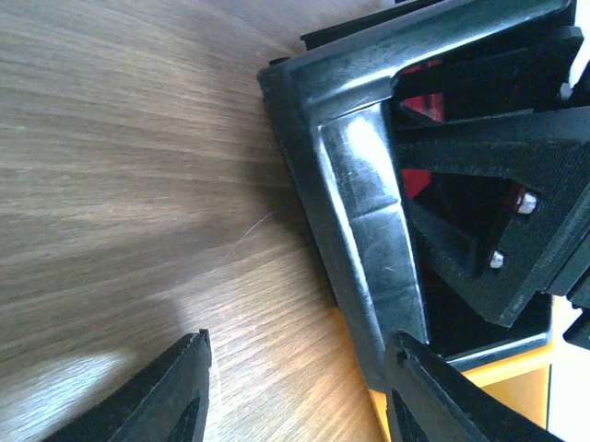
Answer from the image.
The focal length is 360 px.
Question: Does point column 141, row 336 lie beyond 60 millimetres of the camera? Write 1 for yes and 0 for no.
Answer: 1

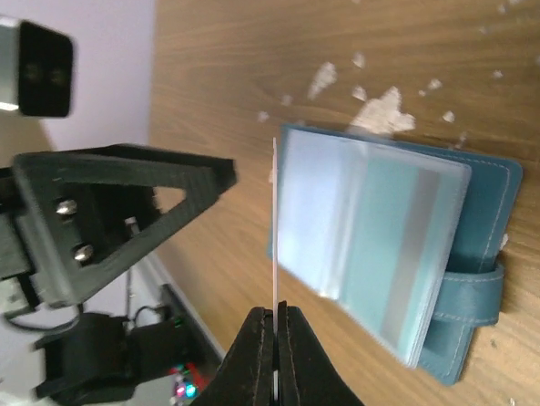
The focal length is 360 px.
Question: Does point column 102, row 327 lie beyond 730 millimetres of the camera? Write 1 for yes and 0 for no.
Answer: 0

